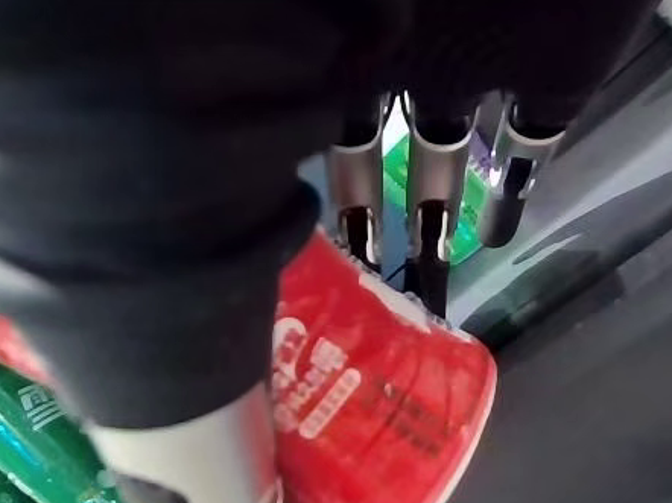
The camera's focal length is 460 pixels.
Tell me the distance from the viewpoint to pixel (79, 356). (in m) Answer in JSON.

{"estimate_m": 0.062}

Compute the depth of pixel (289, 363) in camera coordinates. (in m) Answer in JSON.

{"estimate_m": 0.096}

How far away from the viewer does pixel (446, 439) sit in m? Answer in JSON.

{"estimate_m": 0.093}

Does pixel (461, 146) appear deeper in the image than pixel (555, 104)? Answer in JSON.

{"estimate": true}

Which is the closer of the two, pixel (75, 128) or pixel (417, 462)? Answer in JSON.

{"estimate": "pixel (75, 128)"}

